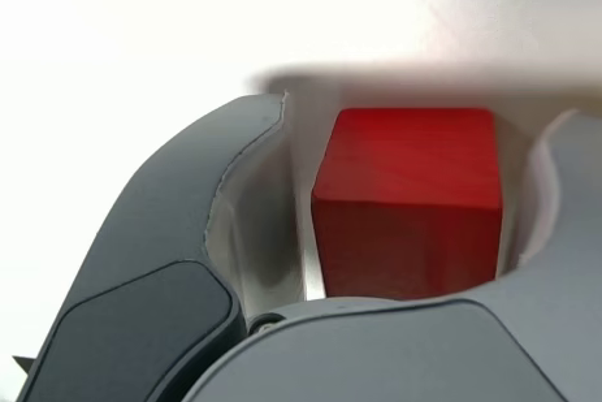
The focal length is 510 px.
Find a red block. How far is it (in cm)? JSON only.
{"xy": [407, 191], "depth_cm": 10.8}
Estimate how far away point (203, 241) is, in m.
0.08
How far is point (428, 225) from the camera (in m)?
0.11
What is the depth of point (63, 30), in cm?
15.2
